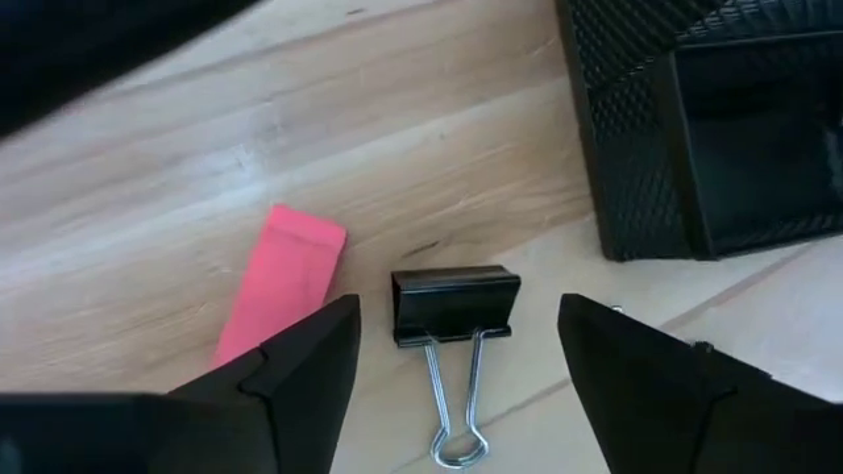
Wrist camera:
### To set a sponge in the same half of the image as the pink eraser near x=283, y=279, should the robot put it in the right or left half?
Left.

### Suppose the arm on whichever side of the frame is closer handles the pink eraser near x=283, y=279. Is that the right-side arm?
No.

